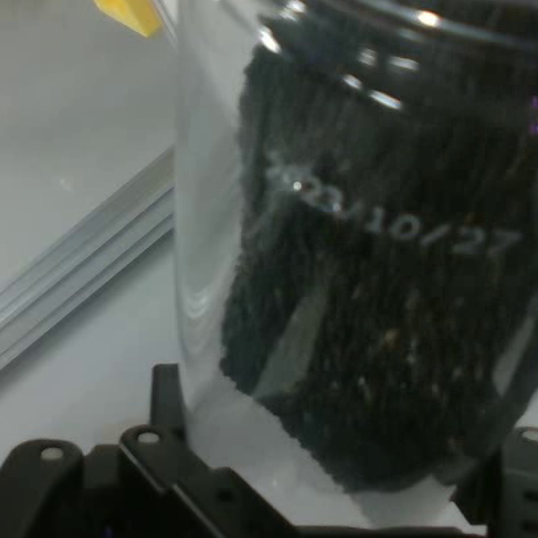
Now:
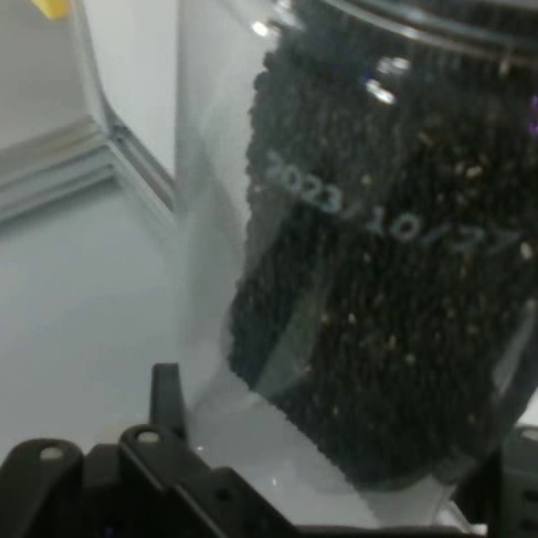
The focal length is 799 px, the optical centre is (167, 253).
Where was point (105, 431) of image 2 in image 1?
hidden
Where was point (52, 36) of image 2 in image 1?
[156, 49]
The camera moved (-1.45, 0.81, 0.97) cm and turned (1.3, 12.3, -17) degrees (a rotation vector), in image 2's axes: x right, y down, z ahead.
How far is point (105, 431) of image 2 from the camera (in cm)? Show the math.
Same point in image 1: hidden, so can't triangulate
Estimated depth: about 71.1 cm
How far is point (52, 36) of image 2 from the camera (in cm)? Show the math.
Same point in image 1: (156, 49)
Lens distortion: small
Corrected for the turn = (156, 49) rotated by (-1.3, -12.3, 17) degrees = (44, 45)
Shift in y = 45 - 36 = 9 px, too small to triangulate
Estimated depth: about 114.3 cm
